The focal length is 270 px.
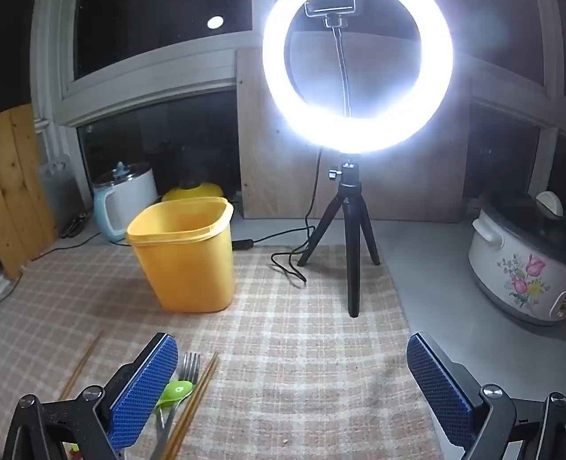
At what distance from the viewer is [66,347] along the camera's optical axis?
307 millimetres

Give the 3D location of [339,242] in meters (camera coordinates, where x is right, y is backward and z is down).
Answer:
(0.116, -0.555, 0.024)

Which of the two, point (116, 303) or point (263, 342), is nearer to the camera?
point (263, 342)

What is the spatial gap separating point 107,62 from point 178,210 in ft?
1.977

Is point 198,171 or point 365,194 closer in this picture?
point 365,194

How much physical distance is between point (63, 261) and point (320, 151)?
2.264 ft

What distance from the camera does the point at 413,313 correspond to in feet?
1.188

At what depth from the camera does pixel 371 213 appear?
636 millimetres

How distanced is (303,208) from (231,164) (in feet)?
0.830

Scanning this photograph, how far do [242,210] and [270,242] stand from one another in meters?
0.187

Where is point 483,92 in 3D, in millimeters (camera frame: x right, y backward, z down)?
(509, -501, -375)

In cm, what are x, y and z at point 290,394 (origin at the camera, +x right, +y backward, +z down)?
(0.7, -26.6, 18.2)

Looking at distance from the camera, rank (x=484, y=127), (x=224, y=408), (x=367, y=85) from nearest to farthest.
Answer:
(x=224, y=408), (x=367, y=85), (x=484, y=127)

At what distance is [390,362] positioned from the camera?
289mm

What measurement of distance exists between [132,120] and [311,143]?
0.543 m

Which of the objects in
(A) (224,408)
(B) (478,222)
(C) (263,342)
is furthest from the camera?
(B) (478,222)

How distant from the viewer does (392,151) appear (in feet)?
1.885

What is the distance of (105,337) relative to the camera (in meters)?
0.336

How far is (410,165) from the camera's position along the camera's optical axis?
582 mm

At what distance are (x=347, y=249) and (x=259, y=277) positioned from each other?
0.167 m

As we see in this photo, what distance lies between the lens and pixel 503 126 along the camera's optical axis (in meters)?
0.561

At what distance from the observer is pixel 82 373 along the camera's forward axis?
271 millimetres

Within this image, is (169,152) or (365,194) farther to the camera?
(169,152)
